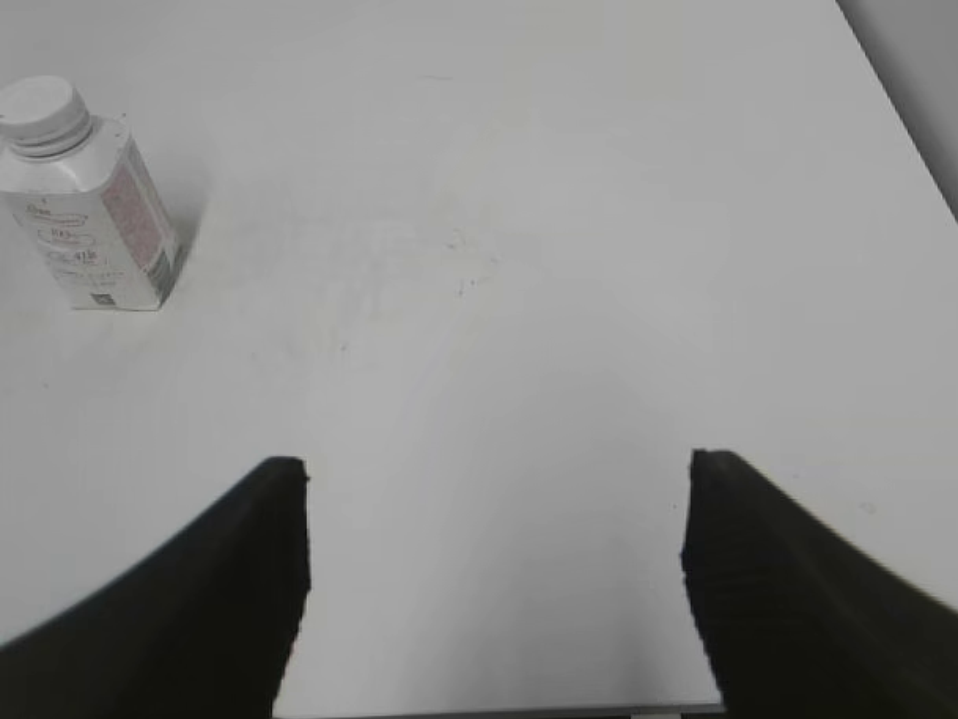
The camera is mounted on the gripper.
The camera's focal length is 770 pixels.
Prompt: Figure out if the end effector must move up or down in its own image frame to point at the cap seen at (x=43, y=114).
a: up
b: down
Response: a: up

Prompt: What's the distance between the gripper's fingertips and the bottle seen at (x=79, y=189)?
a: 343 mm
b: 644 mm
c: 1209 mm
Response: a: 343 mm

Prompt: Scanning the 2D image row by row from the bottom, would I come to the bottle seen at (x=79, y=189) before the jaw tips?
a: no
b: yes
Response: a: no

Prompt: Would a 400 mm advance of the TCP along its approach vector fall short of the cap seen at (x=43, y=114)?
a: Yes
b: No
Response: b: No

